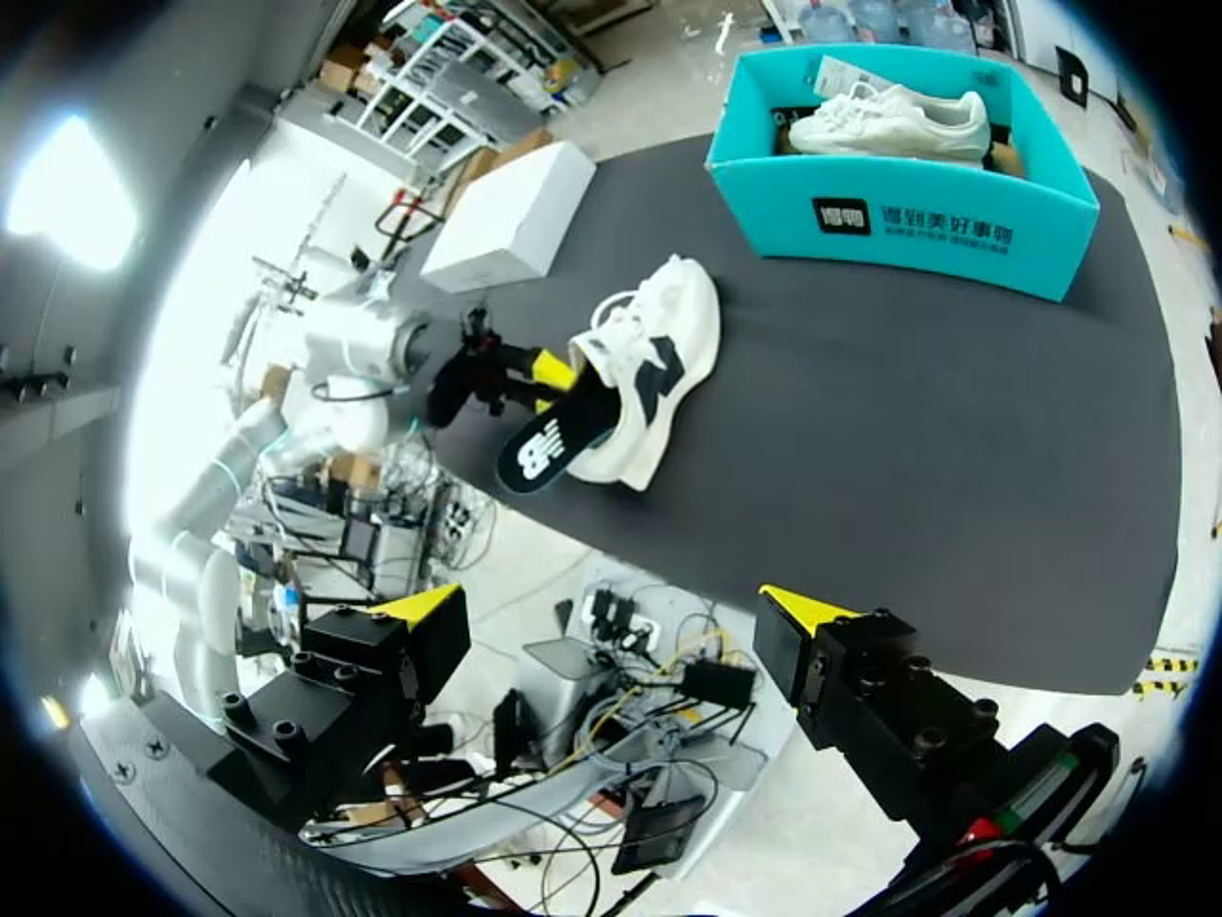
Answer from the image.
**Question:** What is the camera-frame offset (left/right, up/down, forward/back) of the shoe at [652, 342] relative to the white shoebox at [503, 234]?
**Answer:** 238mm right, then 272mm down, then 212mm back.

**Question:** Given that the white shoebox at [503, 234] won't move, must the teal shoebox at [791, 220] go left or right to reach it?
**Answer:** Left.

**Question:** From where the camera sits, is the insole farther or closer than the white shoebox at [503, 234]?
**Answer:** Closer.

**Question:** Is the gripper opening of 90mm too narrow to fit around the insole? Write 1 for yes and 0 for no.
**Answer:** 0

**Question:** With respect to the camera, is the white shoebox at [503, 234] moved farther or closer when it's brought to the teal shoebox at [791, 220]?
**Answer:** Closer.

**Question:** In the photo, is the teal shoebox at [791, 220] further right or further left than the insole?
**Answer:** Right.

**Question:** Picture-wise, is the white shoebox at [503, 234] up or down from the insole?
**Answer:** Up.

**Question:** To get the teal shoebox at [791, 220] to the insole, which way does it have to go in the frame: down or up?
**Answer:** Down.

